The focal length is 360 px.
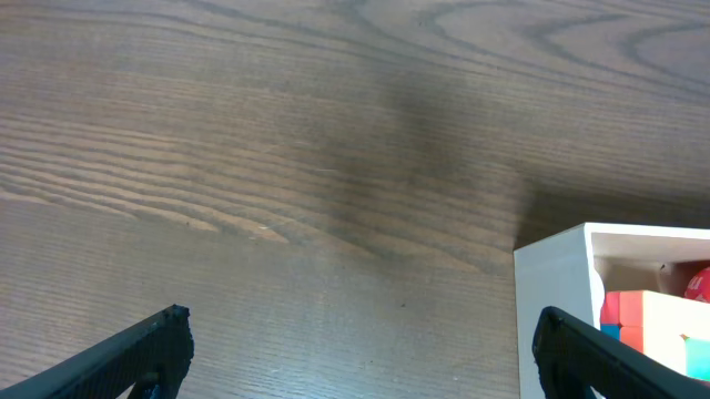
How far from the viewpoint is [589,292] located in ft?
0.631

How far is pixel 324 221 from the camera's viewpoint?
1.016 feet

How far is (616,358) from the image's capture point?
0.219 feet

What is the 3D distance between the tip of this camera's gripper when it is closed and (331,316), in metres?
0.202

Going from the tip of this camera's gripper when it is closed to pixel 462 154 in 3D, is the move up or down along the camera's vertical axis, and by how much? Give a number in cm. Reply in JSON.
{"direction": "up", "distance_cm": 7.5}

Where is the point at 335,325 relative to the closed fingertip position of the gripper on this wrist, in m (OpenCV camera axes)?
(-0.017, 0.065, 0.190)

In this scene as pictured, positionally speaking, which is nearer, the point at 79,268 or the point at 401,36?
the point at 79,268

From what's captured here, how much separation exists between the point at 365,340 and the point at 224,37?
32.3 cm

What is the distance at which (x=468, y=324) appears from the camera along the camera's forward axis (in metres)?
0.285

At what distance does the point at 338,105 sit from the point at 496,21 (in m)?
0.189

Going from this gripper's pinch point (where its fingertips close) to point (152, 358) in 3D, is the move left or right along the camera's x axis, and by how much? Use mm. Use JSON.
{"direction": "left", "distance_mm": 46}

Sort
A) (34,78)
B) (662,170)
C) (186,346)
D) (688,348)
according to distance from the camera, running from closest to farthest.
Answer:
1. (186,346)
2. (688,348)
3. (662,170)
4. (34,78)

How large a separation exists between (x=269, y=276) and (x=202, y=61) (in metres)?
0.227

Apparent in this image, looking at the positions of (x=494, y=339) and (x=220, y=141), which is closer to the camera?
(x=494, y=339)

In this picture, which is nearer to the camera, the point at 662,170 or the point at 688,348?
the point at 688,348

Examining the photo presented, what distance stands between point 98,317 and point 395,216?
256mm

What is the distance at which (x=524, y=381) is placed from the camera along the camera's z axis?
267mm

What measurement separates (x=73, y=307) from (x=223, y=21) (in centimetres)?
30.0

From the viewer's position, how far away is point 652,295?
0.238 m

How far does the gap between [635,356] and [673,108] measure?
386 mm

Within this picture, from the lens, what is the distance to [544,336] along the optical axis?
8.8 cm

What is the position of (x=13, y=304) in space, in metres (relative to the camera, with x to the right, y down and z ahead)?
(-0.281, 0.085, 0.292)

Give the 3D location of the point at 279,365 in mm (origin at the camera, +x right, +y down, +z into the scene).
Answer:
(-61, 127, 277)

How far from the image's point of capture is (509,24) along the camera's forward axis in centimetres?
36.8

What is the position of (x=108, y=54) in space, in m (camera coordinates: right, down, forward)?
(-0.254, -0.148, 0.362)

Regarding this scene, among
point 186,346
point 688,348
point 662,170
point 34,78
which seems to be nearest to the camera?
point 186,346

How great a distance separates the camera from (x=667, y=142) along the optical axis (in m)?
0.328
